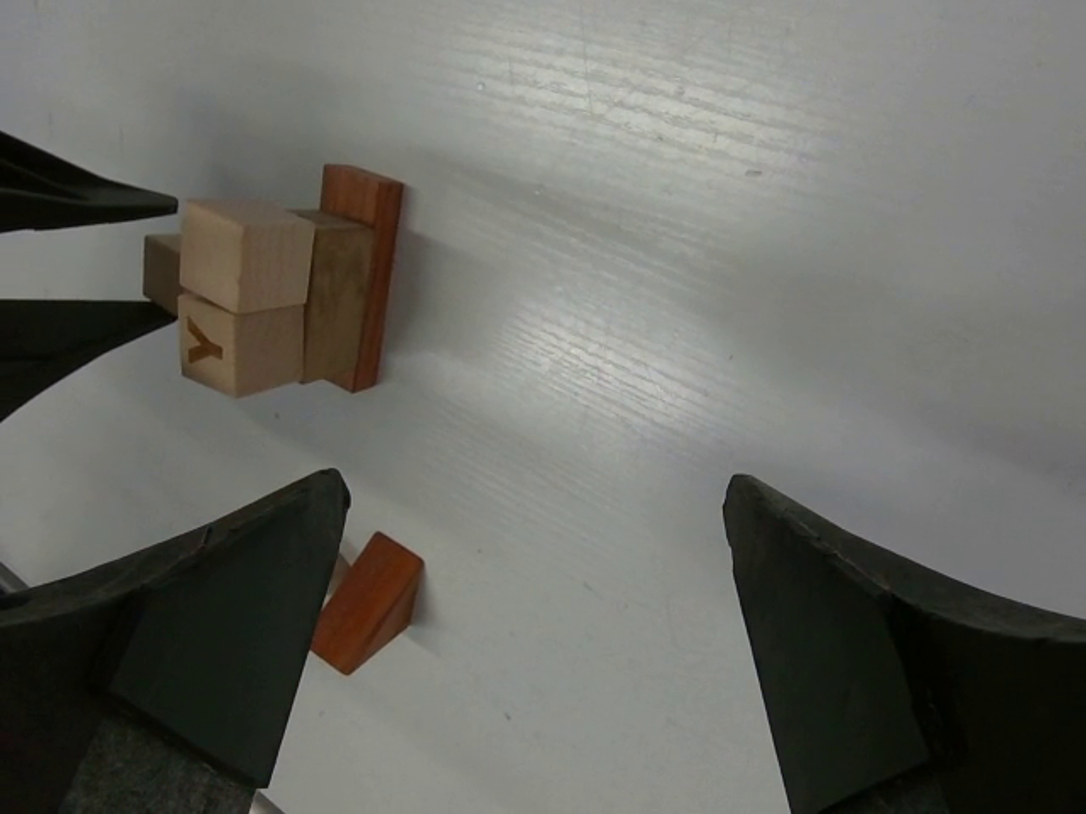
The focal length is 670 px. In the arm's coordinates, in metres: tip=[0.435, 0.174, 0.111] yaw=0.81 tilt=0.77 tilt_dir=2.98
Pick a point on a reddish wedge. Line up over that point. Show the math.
Reddish wedge: at (365, 602)
Where the gripper would land: (676, 394)
Gap right in the image ≈ -0.136 m
Gap up in the image ≈ -0.110 m
Image right, in the arm's axes = (cos(yaw), sin(yaw)) = (cos(0.81), sin(0.81)) = (0.689, 0.724)
Image up, in the arm's axes = (-sin(yaw), cos(yaw)) = (-0.724, 0.689)
Move = gap right × image right + gap up × image up = -0.136 × (0.689, 0.724) + (-0.110) × (-0.724, 0.689) = (-0.014, -0.174) m
Target = tip + move = (0.435, 0.174) + (-0.014, -0.174) = (0.421, 0.000) m
Distance to move = √((-0.014)² + (-0.174)²) = 0.175 m
Lined up already (within 0.02 m)? 0.175 ≥ 0.02, so no
